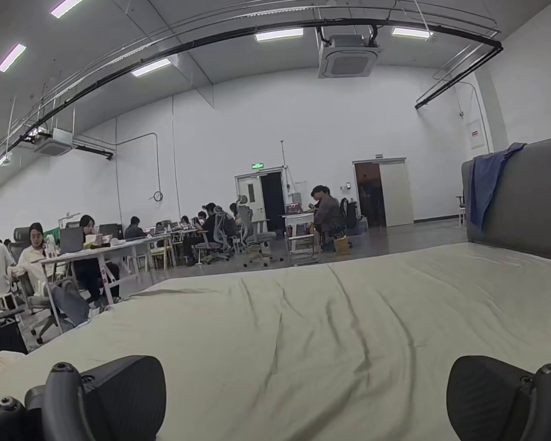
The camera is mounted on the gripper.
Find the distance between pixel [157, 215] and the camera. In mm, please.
~7692 mm.

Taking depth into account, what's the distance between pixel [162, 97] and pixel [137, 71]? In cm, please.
~200.1 cm.

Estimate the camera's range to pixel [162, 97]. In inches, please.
~291.4 in.

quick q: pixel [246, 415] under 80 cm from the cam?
Yes.

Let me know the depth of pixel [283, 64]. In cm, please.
~665.4 cm.

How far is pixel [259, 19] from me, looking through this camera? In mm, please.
~4341 mm.

